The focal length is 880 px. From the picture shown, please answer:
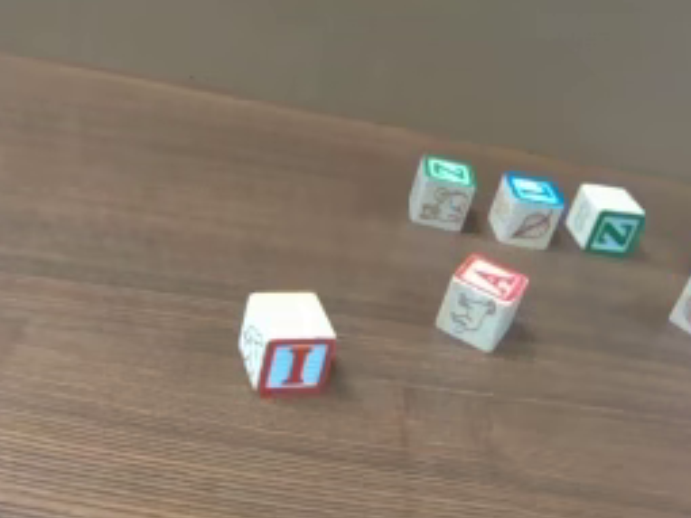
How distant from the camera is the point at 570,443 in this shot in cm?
38.1

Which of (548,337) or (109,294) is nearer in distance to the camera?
(109,294)

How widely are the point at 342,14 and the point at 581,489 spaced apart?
35.6cm

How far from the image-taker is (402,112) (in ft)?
2.059

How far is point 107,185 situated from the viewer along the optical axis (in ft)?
1.542

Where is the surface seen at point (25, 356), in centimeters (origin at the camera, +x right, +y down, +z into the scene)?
(-12.9, 3.9, 34.5)

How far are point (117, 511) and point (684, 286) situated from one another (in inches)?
14.31

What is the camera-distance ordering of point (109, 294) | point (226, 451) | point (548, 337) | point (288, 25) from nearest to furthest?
point (226, 451)
point (109, 294)
point (548, 337)
point (288, 25)

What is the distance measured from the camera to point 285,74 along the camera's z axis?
60.9cm

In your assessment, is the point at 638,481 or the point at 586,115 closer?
the point at 638,481

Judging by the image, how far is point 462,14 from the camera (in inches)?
23.30

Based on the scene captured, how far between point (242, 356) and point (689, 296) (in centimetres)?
24.8

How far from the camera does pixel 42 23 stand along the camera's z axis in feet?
1.910

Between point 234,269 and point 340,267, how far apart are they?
0.187ft

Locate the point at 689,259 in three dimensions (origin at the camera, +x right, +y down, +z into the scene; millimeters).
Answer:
(210, 0, 557)

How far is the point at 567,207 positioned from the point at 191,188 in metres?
0.249

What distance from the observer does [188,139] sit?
54.0 cm

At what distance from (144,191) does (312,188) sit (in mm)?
102

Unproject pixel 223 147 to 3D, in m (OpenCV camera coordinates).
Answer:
(-0.076, -0.069, 0.540)

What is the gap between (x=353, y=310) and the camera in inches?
16.73

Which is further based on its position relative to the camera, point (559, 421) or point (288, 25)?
point (288, 25)

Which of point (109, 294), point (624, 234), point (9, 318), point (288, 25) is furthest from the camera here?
point (288, 25)

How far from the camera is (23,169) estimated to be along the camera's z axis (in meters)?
0.464
